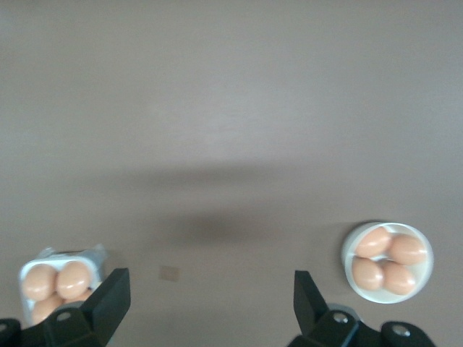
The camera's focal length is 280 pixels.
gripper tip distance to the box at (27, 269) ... 14.8 in.
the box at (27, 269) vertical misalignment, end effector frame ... 4.0 in down.
